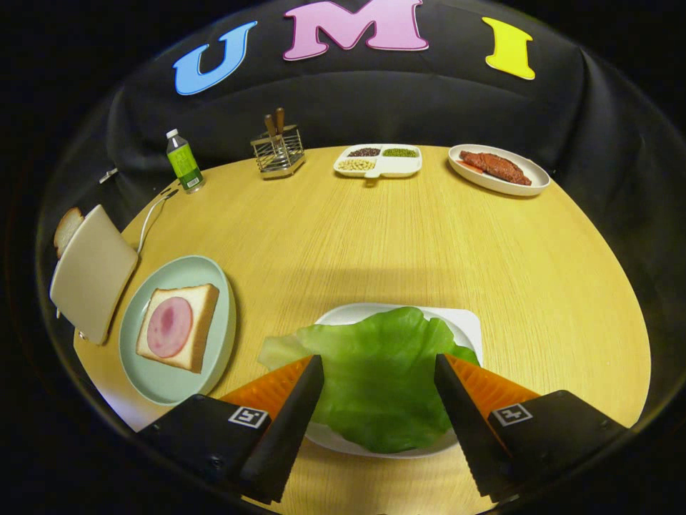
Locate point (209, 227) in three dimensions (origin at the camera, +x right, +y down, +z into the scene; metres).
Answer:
(-0.229, -0.059, 0.351)

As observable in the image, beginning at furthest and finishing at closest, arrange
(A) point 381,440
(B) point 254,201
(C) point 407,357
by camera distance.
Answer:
(B) point 254,201 > (C) point 407,357 > (A) point 381,440

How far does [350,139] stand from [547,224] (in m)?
0.524

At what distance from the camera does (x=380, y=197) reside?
32.9 centimetres

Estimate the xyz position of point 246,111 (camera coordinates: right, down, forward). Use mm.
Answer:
(-305, -477, 508)

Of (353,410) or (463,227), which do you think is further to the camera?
(463,227)

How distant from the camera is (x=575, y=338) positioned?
0.123 metres

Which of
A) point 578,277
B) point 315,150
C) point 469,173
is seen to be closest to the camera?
point 578,277

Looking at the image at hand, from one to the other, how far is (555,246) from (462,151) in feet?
0.974

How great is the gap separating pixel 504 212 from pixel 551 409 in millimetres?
305

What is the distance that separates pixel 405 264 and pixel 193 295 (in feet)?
0.750

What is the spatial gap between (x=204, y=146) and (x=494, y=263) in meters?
0.864

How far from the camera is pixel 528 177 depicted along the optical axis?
320 mm

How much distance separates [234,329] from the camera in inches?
7.32

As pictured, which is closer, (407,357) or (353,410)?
(353,410)

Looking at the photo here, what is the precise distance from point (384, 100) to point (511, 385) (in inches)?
25.50

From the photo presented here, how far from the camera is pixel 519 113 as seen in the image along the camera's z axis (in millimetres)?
377

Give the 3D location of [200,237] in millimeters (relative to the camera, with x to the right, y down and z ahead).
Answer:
(-236, -39, 333)

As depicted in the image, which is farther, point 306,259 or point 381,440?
point 306,259

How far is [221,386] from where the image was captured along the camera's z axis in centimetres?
16.0

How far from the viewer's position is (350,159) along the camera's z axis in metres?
0.415

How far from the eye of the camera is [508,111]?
0.387 meters

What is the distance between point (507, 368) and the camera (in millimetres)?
129
